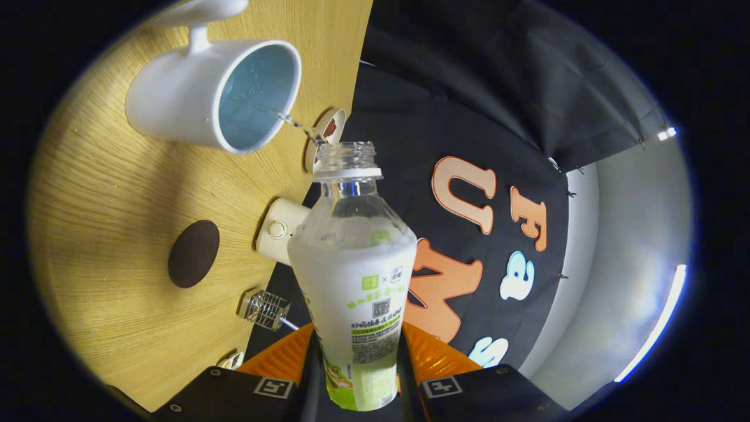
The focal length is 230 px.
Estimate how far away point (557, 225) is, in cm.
95.2
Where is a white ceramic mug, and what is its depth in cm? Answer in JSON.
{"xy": [206, 92], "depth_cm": 6.4}
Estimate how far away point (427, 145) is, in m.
0.85
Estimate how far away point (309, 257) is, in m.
0.09
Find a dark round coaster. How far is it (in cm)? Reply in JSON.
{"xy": [194, 251], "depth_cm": 23.4}
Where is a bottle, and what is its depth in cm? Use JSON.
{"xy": [352, 242], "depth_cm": 8.4}
